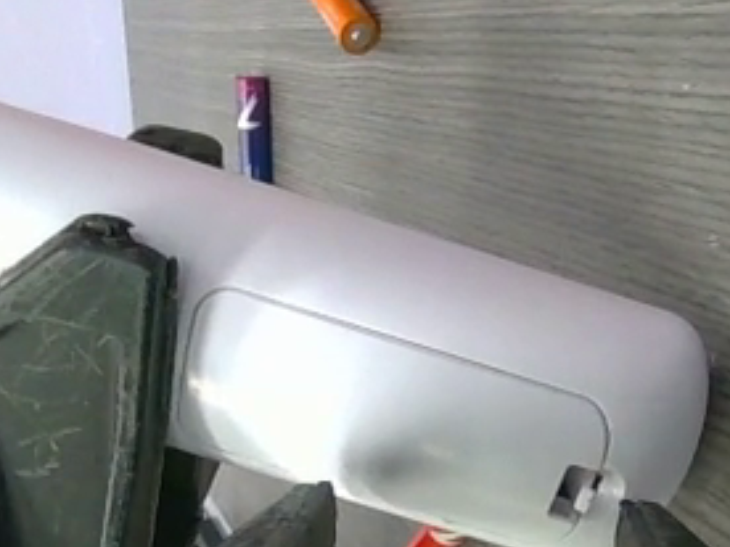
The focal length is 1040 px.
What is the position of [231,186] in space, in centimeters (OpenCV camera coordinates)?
(-1.9, -1.2, 15.4)

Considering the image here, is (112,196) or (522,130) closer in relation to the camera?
(112,196)

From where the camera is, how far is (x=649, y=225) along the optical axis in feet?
0.543

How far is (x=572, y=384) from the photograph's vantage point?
14.2 centimetres

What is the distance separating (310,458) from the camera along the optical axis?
0.149 meters

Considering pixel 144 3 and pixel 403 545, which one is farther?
pixel 144 3

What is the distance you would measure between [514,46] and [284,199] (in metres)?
0.070

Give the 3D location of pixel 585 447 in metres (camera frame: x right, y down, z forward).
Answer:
(0.031, 0.024, 0.142)

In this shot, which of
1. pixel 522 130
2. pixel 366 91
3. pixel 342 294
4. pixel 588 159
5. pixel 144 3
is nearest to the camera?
pixel 342 294

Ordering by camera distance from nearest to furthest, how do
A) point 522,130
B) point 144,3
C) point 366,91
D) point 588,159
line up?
point 588,159 < point 522,130 < point 366,91 < point 144,3

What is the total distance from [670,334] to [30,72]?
1.881 feet

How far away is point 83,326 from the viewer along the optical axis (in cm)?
14.0

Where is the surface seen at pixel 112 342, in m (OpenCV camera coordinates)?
(-0.033, 0.009, 0.141)

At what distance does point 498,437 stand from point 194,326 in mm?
44

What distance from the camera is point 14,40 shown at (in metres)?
0.647

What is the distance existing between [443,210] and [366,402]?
10.3 cm

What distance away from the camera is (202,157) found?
163mm

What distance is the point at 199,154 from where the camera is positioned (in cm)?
16.3

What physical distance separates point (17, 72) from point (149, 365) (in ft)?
1.815

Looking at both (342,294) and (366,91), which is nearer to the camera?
(342,294)

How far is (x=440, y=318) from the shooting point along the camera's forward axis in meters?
0.144

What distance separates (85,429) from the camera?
0.148 m

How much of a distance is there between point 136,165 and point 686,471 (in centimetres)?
9.1
